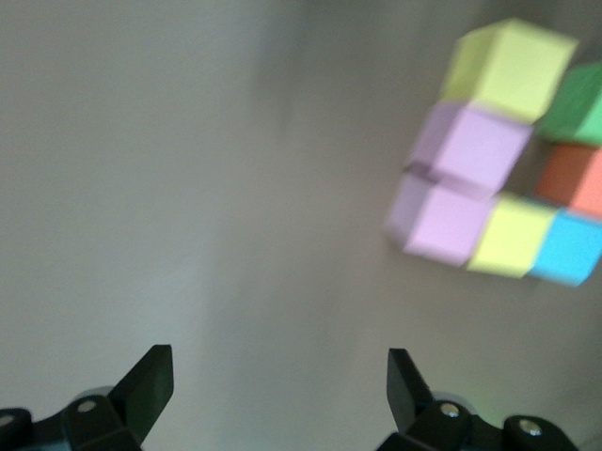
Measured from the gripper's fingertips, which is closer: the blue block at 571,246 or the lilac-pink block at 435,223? lilac-pink block
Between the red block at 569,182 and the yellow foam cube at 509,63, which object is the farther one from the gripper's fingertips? red block
